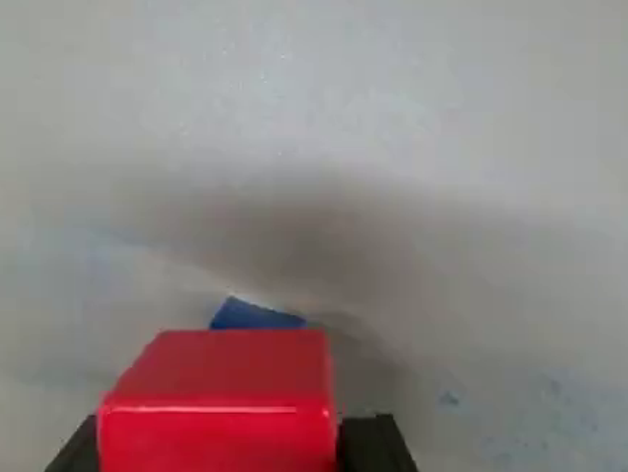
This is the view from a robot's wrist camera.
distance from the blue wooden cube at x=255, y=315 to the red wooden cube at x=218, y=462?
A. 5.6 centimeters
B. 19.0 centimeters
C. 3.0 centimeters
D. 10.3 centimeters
D. 10.3 centimeters
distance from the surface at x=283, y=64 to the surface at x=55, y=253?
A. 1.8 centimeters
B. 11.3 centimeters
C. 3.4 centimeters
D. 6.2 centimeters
B. 11.3 centimeters
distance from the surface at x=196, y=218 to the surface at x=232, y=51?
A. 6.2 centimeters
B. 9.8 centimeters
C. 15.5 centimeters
A. 6.2 centimeters
